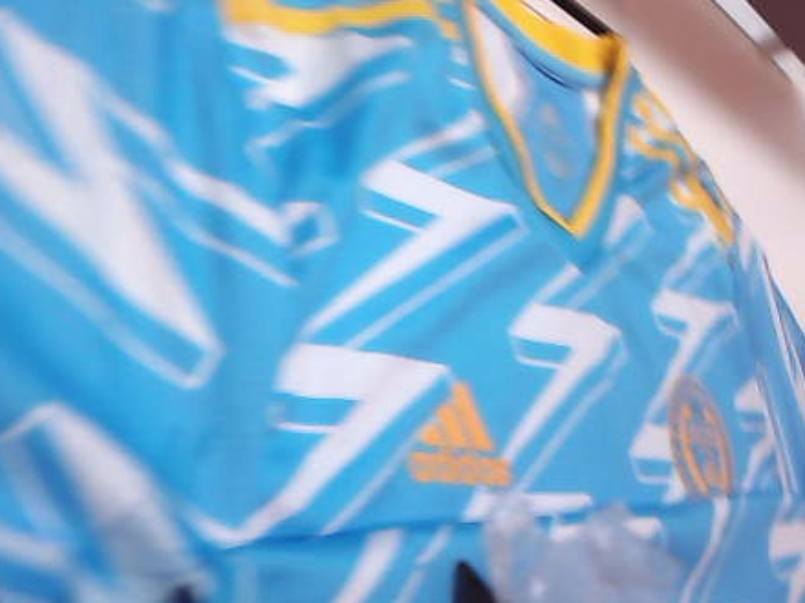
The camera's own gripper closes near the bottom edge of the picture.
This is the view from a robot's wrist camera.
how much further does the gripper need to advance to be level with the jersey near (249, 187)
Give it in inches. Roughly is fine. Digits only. 6
